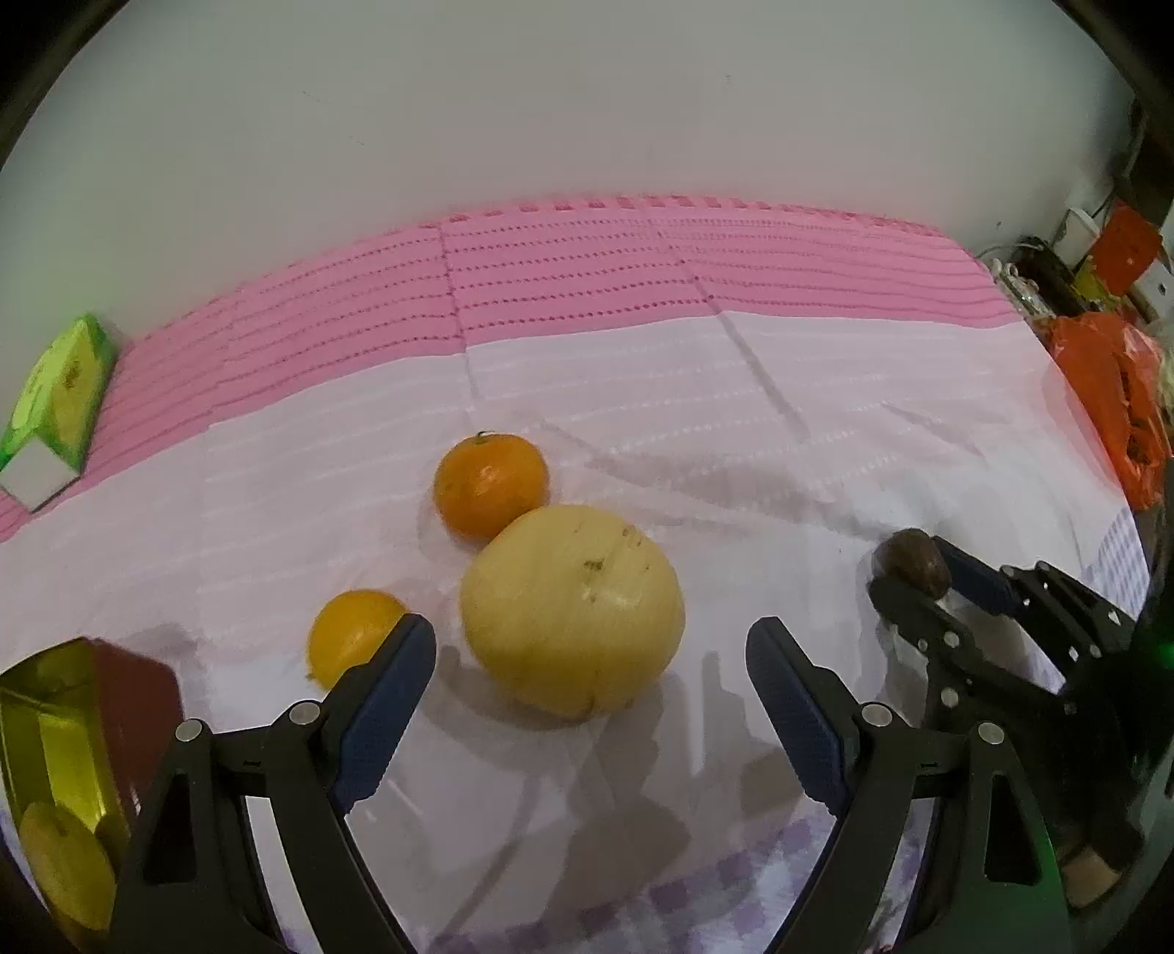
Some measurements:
Input: How many meters is the small orange citrus from the camera along each axis? The axes are x right, y down, z forward; give signed x, y, z.
Output: (-0.068, 0.039, 0.113)
Input: Using a camera-centered coordinate system with x right, y down, z forward, where is the larger orange mandarin, in meters?
Output: (-0.030, -0.004, 0.138)
